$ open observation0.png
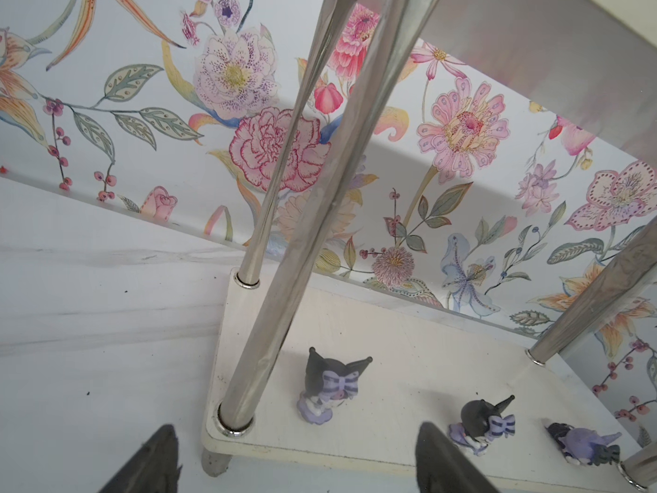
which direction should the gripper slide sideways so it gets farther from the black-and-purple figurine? Left.
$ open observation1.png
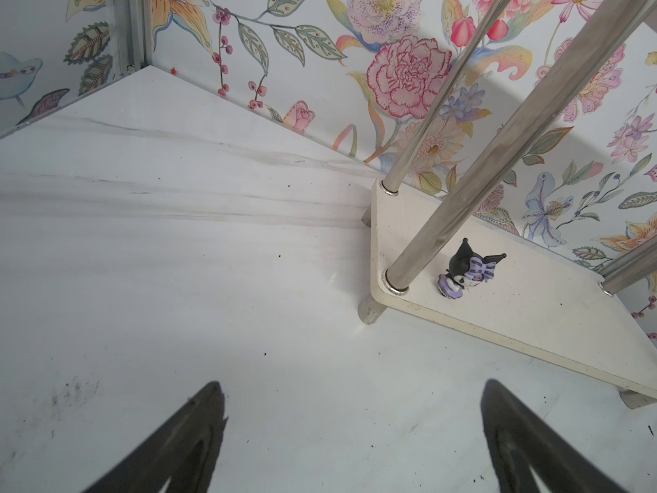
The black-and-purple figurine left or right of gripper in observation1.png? Right.
